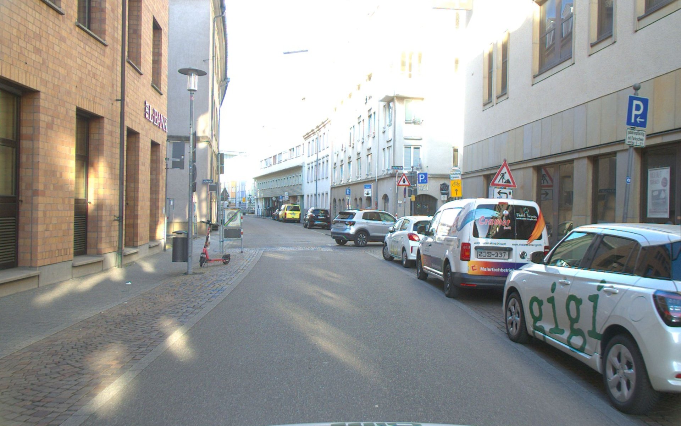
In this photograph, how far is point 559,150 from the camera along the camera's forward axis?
46.7 ft

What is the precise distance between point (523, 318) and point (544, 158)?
897 cm

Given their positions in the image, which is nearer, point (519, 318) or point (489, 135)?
point (519, 318)

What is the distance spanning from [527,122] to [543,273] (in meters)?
10.6

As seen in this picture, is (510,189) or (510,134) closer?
(510,189)

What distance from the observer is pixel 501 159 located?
59.9 ft

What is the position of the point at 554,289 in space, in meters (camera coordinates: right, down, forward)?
(2.24, 0.82, 6.16)

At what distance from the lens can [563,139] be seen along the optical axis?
14.0m

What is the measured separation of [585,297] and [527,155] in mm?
11437

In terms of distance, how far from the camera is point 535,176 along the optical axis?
16.0 m

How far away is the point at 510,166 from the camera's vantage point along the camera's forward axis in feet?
54.1

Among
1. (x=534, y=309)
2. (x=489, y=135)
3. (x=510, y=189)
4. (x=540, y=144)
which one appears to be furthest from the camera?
(x=489, y=135)

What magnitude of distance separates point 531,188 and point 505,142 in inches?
90.3

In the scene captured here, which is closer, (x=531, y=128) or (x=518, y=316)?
(x=518, y=316)

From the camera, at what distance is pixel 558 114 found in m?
14.3

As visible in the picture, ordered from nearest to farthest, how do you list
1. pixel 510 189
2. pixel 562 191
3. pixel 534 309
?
1. pixel 534 309
2. pixel 562 191
3. pixel 510 189

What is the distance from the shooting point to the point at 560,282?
6.00 metres

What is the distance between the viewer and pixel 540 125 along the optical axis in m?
15.4

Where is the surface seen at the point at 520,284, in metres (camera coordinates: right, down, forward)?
(2.14, 0.88, 7.05)

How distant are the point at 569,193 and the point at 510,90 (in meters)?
3.40

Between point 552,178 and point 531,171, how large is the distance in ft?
3.15

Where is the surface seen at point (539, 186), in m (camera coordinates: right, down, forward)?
(5.45, -0.62, 16.12)

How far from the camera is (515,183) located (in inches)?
663
